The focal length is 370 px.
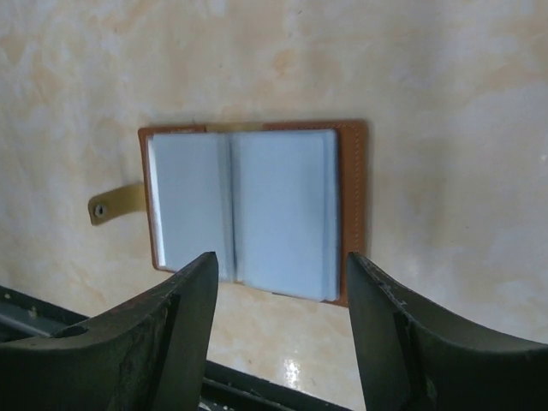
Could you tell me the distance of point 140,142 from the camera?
0.854 feet

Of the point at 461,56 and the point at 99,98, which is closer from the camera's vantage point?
the point at 461,56

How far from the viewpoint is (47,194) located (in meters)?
0.344

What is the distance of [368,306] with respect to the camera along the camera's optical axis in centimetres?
10.8

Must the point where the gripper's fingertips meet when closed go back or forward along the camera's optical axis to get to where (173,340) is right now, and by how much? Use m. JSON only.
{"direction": "back", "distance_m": 0.059}

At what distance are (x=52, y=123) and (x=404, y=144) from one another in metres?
0.288

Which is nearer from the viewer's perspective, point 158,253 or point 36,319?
point 158,253

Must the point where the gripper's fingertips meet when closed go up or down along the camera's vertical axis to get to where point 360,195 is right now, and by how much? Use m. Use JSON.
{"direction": "up", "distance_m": 0.027}

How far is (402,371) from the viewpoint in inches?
3.04

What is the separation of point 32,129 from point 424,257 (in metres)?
0.339

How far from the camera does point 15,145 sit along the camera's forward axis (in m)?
0.353

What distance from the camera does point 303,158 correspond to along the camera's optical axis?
19.9cm

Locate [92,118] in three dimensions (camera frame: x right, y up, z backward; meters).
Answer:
(-0.140, 0.067, -0.292)

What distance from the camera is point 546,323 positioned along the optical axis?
164mm

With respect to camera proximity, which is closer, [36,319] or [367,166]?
[367,166]

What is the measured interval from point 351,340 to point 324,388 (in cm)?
4.3

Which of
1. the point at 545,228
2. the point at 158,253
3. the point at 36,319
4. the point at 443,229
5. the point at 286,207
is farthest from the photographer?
the point at 36,319

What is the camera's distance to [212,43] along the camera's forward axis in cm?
22.2

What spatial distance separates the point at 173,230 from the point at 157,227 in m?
0.015

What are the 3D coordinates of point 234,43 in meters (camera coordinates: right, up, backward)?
(-0.023, 0.094, -0.215)

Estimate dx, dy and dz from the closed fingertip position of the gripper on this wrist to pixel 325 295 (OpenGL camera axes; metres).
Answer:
(0.026, -0.030, -0.059)

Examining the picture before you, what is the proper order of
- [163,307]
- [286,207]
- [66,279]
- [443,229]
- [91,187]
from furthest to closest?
[66,279], [91,187], [286,207], [443,229], [163,307]

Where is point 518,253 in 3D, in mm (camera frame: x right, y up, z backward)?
(113, -22, -164)

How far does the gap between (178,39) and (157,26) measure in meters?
0.019

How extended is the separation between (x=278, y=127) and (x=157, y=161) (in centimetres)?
9.2

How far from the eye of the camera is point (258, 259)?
0.732 feet

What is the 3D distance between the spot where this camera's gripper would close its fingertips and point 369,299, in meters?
0.049
